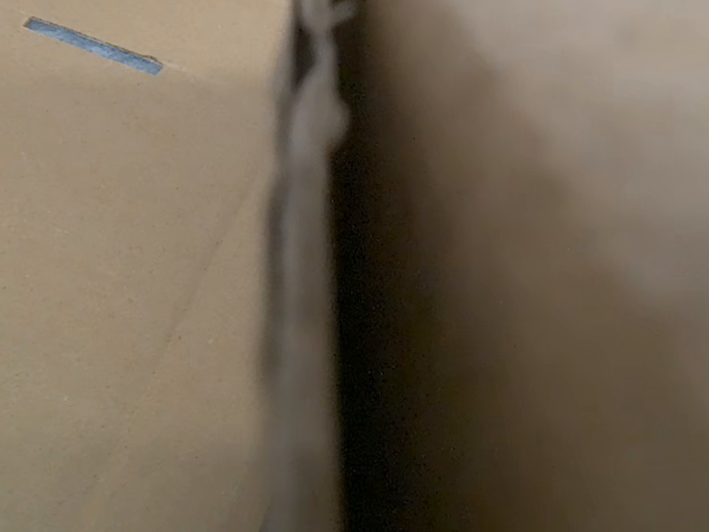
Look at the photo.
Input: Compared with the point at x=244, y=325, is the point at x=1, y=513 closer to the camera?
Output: Yes.
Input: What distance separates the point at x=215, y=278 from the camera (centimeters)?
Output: 20.0 cm, roughly.
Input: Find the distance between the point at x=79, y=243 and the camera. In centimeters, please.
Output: Maybe 20.0 cm.
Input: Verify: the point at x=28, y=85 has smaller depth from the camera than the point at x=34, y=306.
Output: No.
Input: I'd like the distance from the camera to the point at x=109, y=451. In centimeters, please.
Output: The camera is 17.1 cm from the point at x=109, y=451.
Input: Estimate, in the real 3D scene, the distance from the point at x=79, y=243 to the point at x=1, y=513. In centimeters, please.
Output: I'd say 7.6 cm.
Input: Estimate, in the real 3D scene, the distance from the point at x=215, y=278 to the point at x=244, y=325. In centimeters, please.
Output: They're about 1.8 cm apart.
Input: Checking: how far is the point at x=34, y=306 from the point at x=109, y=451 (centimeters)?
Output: 4.9 cm
